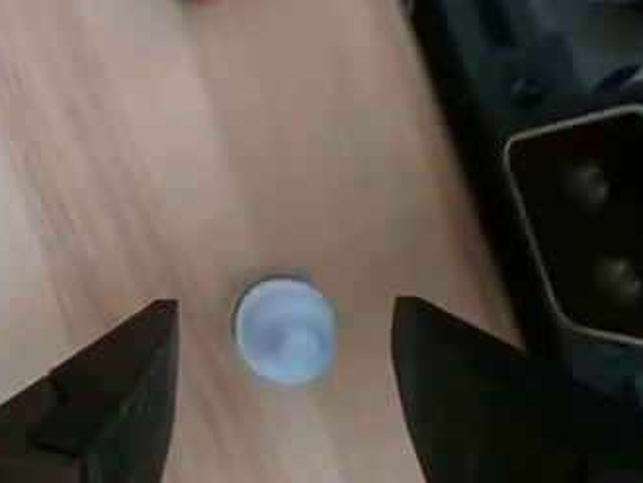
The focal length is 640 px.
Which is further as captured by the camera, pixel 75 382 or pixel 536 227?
pixel 536 227

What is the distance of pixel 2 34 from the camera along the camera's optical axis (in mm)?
131

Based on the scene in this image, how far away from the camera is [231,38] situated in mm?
141

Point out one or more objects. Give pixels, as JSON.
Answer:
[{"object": "white cap", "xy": [284, 331]}]

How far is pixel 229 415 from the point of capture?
0.142m

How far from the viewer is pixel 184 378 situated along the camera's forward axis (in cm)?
14.0

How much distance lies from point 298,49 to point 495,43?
0.044 m

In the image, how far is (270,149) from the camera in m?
0.143

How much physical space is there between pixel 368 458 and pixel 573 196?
7.2cm

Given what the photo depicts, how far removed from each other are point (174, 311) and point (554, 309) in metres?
0.083

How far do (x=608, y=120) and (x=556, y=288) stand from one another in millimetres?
39

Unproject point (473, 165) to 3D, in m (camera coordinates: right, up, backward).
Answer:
(0.034, 0.017, -0.149)

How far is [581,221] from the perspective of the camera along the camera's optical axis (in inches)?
4.78

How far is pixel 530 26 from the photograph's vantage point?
0.148m

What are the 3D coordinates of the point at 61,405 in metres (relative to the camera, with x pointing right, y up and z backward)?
(-0.027, -0.017, -0.063)

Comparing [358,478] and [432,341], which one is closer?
[432,341]

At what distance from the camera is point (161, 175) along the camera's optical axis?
13.8 centimetres

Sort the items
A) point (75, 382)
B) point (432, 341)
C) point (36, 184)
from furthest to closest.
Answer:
1. point (36, 184)
2. point (432, 341)
3. point (75, 382)
